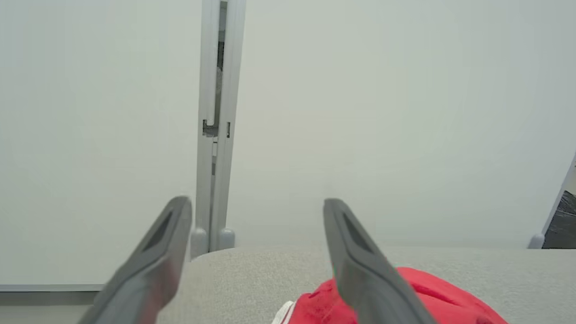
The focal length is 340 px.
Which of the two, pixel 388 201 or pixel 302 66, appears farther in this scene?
pixel 388 201

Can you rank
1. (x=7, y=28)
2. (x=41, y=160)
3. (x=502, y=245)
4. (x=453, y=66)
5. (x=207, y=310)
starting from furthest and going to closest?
1. (x=502, y=245)
2. (x=453, y=66)
3. (x=41, y=160)
4. (x=7, y=28)
5. (x=207, y=310)

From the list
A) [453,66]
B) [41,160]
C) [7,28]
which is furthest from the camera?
[453,66]

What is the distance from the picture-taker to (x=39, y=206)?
664 millimetres

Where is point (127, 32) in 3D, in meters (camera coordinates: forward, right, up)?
(0.621, -0.312, 0.254)

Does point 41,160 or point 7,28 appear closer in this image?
point 7,28

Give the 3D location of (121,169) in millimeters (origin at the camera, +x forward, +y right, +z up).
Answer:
(691, -365, -15)

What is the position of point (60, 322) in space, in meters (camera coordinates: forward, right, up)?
(0.715, -0.550, -0.390)

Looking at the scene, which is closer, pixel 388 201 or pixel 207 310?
pixel 207 310

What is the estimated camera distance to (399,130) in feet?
2.76

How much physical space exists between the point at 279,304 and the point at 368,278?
34.7 centimetres

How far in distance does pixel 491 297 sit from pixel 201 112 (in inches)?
23.35

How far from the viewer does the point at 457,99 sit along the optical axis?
33.75 inches

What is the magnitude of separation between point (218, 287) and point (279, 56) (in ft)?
1.62

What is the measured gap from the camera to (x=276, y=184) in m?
0.80

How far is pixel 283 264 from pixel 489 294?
27.8 cm

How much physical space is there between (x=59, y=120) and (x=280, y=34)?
0.49m

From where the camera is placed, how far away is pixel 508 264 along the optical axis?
56.0 centimetres

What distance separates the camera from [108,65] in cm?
62.7

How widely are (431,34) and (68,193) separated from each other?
0.88 meters

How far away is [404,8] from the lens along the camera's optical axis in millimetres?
757

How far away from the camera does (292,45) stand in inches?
28.24

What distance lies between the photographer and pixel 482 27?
32.18 inches
